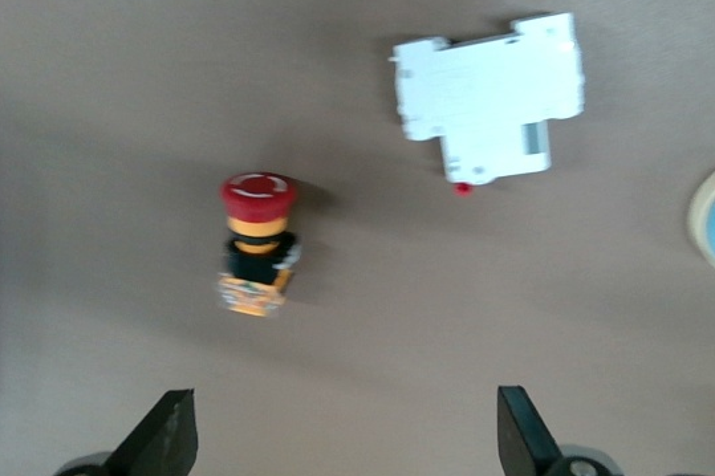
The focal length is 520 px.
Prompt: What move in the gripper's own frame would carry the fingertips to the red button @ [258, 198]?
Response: left: 5.1 cm; up: 5.4 cm; forward: 10.9 cm

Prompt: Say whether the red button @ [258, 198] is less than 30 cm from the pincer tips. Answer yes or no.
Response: yes

